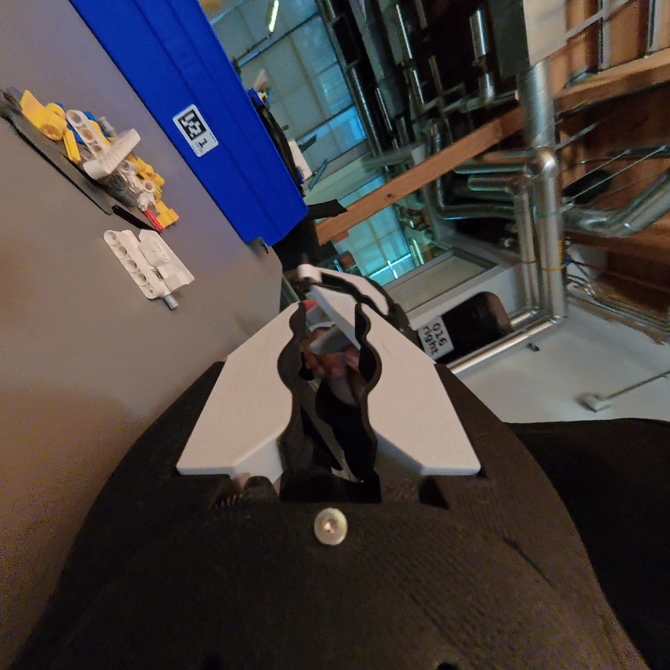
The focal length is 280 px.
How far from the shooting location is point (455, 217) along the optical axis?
3.67 m

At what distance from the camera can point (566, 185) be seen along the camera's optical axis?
2635 mm

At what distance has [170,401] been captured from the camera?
0.13 m

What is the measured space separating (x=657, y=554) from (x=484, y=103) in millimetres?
3249

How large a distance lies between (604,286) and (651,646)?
154.78 inches

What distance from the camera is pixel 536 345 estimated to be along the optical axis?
9.491ft

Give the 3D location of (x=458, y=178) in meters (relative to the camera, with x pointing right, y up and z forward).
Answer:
(1.600, 2.020, 3.636)

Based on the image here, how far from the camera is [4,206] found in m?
0.11

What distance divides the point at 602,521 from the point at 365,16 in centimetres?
570.3

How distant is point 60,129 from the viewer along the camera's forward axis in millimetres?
142

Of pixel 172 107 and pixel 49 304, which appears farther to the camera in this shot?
pixel 172 107

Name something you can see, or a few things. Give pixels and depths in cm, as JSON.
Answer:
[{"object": "white beam assembly", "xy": [148, 262], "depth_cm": 15.9}, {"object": "black plate", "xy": [57, 165], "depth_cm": 13.7}]

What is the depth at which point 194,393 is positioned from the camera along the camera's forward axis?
0.272 feet

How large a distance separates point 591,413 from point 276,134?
2.92 meters

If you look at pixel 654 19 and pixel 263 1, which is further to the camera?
pixel 263 1

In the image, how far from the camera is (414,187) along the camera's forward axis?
8.797 ft

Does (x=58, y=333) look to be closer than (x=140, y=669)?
No

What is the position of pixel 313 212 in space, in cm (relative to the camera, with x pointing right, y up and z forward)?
(-15.5, 89.9, 206.0)
